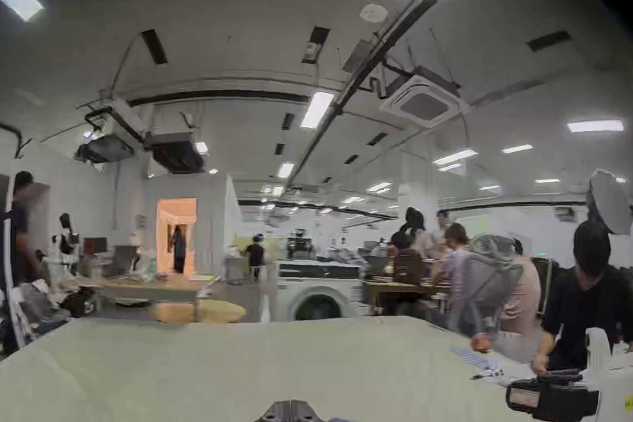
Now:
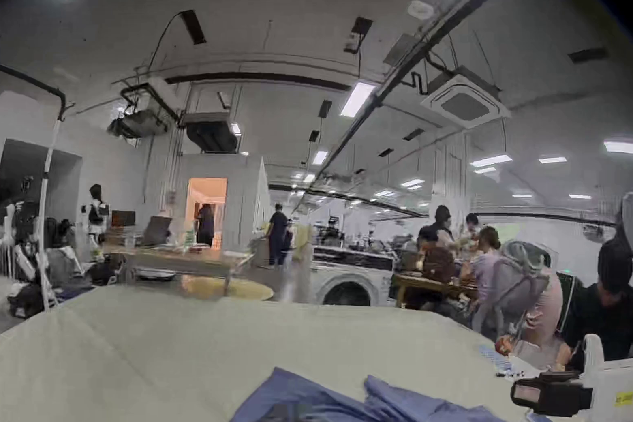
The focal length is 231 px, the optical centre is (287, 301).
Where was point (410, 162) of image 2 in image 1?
[376, 167]
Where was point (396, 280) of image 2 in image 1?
[367, 287]
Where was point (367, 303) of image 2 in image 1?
[338, 313]
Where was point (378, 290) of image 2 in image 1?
[348, 300]
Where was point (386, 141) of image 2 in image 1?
[350, 148]
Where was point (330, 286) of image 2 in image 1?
[299, 301]
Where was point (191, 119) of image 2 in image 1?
[156, 141]
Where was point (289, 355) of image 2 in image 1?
[252, 380]
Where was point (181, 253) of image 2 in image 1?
[147, 282]
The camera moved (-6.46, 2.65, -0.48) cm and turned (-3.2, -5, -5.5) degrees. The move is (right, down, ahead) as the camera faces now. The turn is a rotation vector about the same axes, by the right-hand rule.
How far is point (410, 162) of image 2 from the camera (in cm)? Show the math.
In image 1: (376, 167)
Lens distortion: too large to triangulate
Depth ≈ 618.3 cm
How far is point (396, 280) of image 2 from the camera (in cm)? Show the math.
In image 1: (367, 287)
Lens distortion: too large to triangulate
Depth ≈ 150.2 cm
